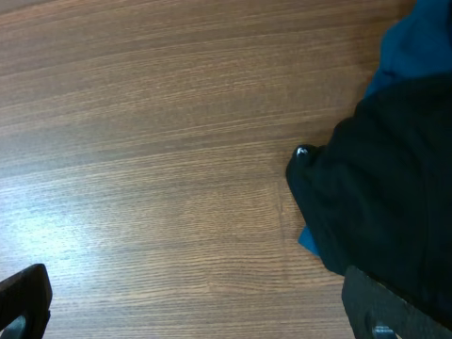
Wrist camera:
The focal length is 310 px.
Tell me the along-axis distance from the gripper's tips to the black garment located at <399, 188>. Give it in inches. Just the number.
6.4

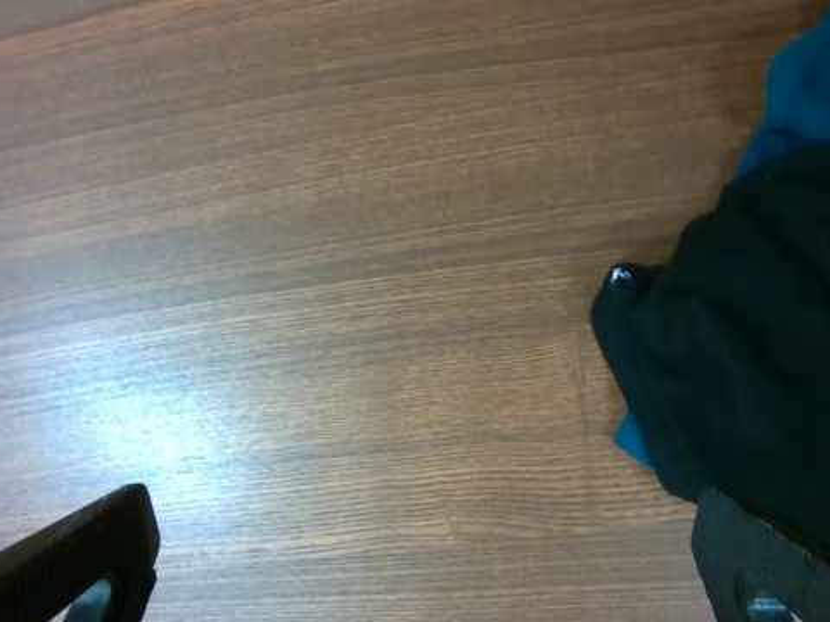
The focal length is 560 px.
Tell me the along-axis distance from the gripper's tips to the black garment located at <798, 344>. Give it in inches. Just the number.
6.4

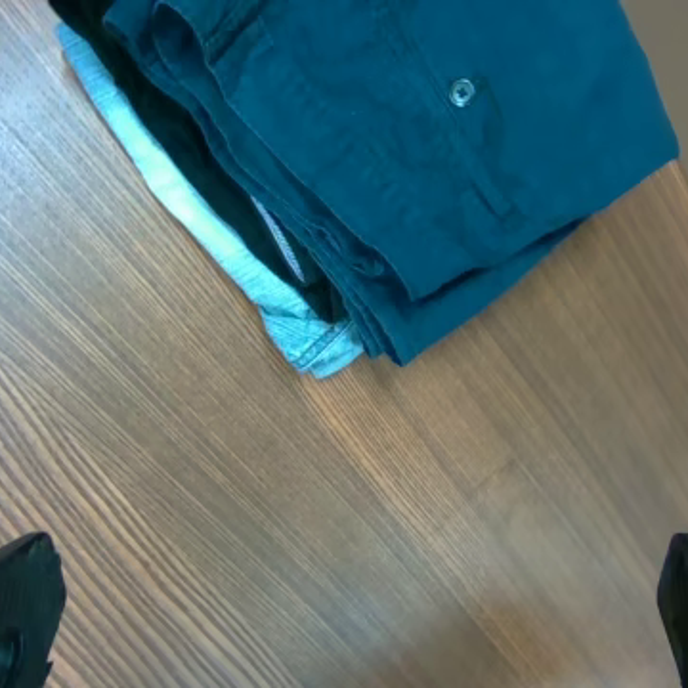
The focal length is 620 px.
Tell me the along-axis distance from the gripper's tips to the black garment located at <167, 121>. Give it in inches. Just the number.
11.4

